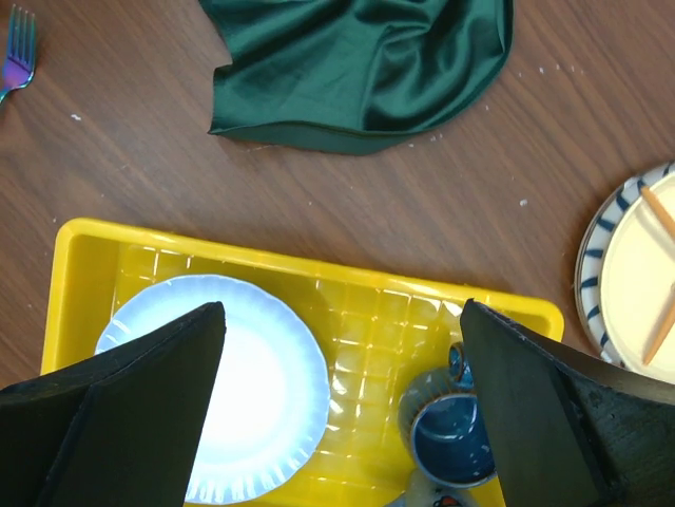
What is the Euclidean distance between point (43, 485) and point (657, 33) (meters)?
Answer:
It comes to 0.475 m.
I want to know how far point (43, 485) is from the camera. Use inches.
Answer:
Depth: 2.5 in.
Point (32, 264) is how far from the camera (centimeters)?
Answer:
Approximately 35.4 cm.
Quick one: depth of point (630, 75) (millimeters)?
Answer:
Looks like 348 mm.
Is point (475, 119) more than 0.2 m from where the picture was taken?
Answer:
yep
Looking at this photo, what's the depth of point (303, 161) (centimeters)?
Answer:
I'd say 35.0 cm.
